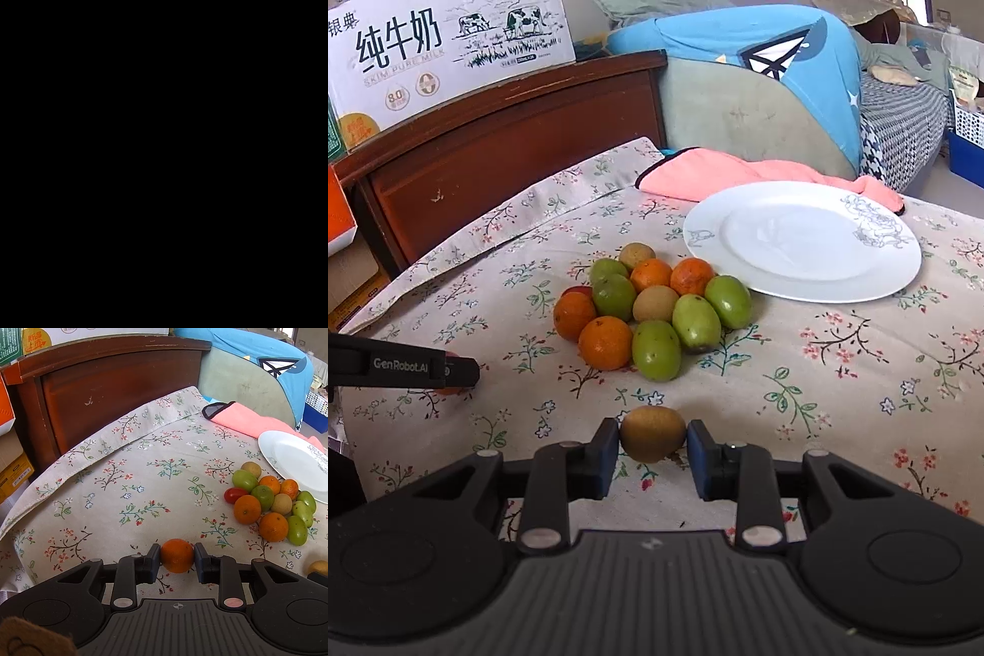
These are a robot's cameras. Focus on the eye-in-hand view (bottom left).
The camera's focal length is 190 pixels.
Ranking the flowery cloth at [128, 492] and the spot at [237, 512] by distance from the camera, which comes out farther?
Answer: The flowery cloth at [128, 492].
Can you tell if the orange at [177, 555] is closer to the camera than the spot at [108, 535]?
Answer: Yes.
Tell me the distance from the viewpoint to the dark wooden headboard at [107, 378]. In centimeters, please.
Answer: It's roughly 24.9 centimeters from the lens.
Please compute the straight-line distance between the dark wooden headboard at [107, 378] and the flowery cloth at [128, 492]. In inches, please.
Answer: About 7.3 inches, straight-line.
